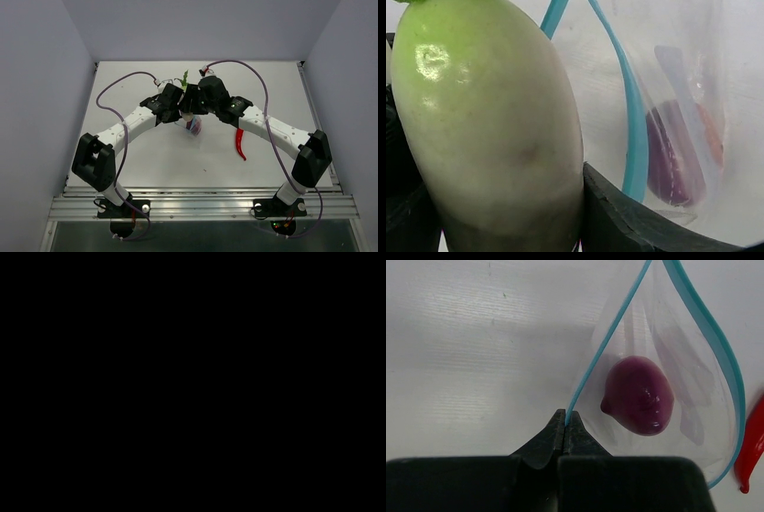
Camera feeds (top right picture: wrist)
How far is the white radish located at (486, 134) from the end of the gripper fingers?
Answer:
0.058 m.
